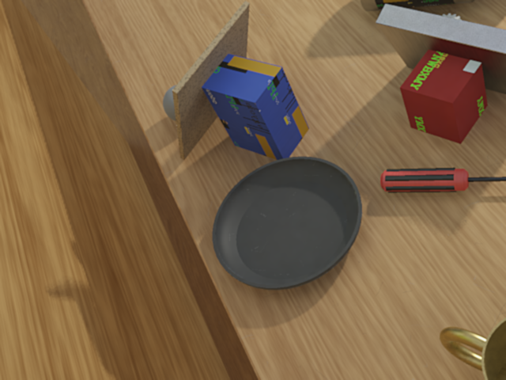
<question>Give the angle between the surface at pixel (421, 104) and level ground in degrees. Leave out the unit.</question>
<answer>90</answer>
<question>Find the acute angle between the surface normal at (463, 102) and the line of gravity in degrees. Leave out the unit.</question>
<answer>90</answer>
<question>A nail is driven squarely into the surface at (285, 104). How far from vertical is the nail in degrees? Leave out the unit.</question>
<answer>90</answer>
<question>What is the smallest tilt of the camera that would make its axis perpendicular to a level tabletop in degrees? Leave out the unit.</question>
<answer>42</answer>
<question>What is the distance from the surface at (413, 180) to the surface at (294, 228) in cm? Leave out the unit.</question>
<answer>11.1</answer>
